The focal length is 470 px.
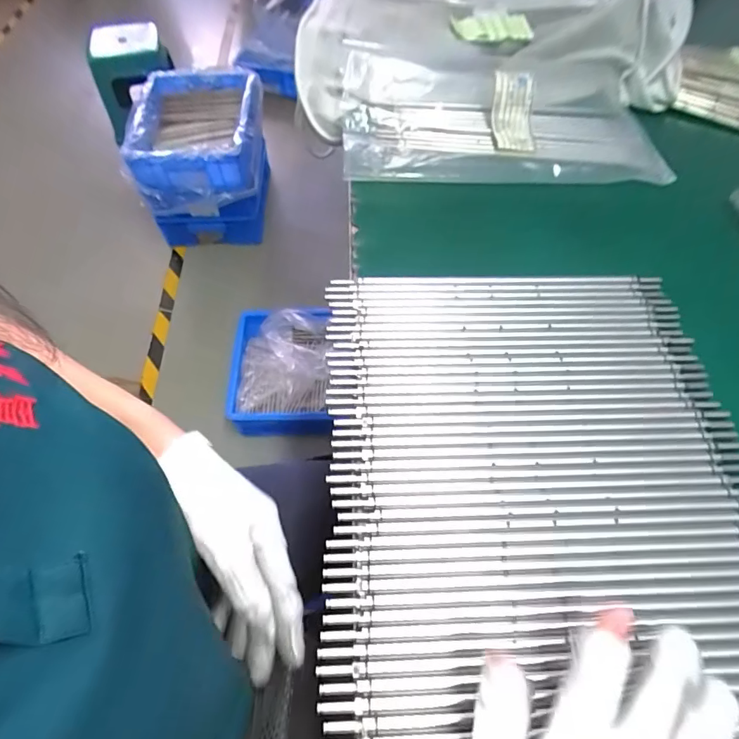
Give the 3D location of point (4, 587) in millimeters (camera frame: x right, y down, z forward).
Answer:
(-113, 67, 144)

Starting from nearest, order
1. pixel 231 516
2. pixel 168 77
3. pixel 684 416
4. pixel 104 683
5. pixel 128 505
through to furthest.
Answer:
pixel 104 683, pixel 128 505, pixel 231 516, pixel 684 416, pixel 168 77

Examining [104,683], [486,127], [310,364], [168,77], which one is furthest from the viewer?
[168,77]

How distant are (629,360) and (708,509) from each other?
113 millimetres

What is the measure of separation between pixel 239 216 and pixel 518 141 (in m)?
0.979

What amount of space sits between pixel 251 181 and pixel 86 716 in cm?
123.7

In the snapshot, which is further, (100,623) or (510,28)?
(510,28)

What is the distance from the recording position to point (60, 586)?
15.4 centimetres

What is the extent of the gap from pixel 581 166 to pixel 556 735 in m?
0.460

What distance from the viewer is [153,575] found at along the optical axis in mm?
191

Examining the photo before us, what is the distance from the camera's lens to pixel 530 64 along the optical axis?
49.7 cm

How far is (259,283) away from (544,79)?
1050mm

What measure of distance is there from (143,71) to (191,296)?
2.054 ft

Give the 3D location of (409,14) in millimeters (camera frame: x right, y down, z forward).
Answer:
(46, -412, 542)

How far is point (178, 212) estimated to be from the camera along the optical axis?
1.278 meters

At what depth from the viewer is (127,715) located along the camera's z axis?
5.88 inches

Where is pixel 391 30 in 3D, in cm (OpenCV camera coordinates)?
(2.6, -39.0, 53.7)

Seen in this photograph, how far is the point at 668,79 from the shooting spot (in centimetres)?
50.7

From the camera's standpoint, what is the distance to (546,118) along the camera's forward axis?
50.3cm

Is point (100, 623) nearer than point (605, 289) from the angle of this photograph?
Yes

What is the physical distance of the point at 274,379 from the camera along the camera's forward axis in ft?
3.497

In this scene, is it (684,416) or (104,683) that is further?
(684,416)

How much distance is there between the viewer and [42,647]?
142 millimetres
